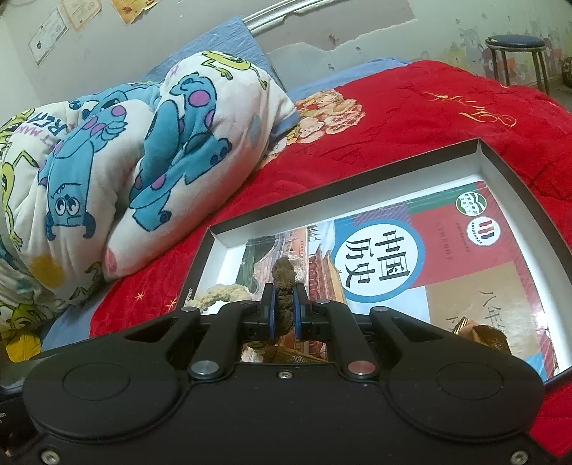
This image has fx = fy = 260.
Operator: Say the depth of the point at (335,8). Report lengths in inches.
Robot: Roughly 32.3 in
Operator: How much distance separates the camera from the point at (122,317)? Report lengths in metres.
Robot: Roughly 0.323 m
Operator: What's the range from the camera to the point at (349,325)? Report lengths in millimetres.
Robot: Roughly 79 mm
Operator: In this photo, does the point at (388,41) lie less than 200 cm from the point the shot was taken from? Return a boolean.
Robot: True
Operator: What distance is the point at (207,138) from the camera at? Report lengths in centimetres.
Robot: Roughly 37.2 cm
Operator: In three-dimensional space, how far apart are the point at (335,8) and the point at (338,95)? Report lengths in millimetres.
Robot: Roughly 647 mm
